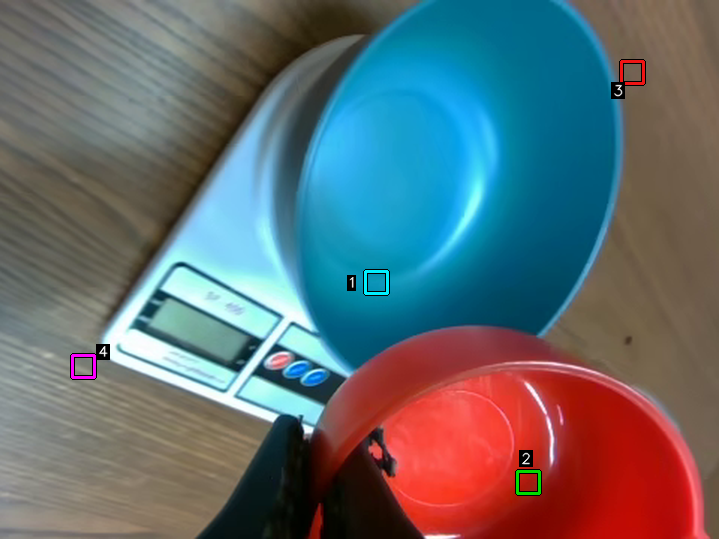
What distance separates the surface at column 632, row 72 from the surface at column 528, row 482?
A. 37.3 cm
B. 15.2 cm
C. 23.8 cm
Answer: A.
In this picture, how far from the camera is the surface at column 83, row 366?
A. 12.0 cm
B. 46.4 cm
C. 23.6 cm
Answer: C.
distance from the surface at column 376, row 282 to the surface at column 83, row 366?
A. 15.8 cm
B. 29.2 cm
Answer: A.
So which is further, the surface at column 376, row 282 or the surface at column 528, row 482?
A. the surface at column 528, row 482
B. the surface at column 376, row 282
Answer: B.
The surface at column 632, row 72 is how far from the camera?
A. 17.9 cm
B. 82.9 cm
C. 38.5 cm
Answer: C.
